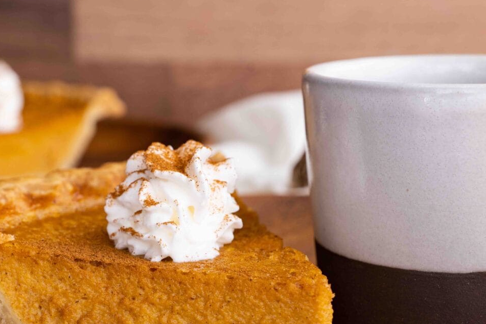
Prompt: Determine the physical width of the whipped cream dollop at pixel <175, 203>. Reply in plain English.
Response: 0.036 metres, roughly.

